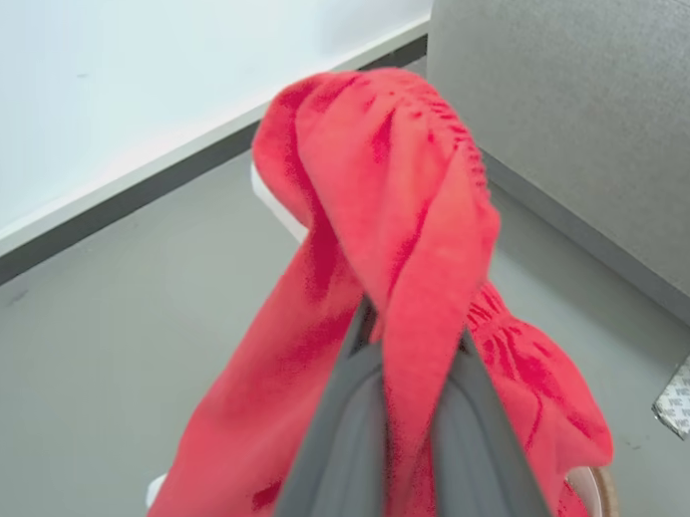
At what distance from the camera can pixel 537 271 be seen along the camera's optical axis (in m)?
0.58

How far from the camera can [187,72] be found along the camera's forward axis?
23.91 inches

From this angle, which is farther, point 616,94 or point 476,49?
point 476,49

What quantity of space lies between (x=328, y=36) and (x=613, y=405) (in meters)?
0.61

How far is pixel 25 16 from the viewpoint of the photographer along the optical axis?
47.2 centimetres

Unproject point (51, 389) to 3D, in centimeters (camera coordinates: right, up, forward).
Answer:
(-31.4, -14.1, 55.4)

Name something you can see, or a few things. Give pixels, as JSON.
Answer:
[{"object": "red clothing", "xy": [387, 260]}]

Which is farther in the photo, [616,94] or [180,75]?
[180,75]

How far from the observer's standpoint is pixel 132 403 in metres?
0.54

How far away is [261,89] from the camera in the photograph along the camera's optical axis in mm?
687

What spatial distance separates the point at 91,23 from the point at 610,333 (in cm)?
65.4

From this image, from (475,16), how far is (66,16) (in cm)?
40.4

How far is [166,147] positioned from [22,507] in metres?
0.42

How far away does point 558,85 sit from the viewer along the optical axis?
0.42 meters

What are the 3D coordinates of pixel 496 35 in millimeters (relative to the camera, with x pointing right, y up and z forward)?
(145, 215, 448)

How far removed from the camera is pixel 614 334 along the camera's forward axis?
53.3cm

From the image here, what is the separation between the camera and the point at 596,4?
0.37m

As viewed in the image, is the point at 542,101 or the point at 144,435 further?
the point at 144,435
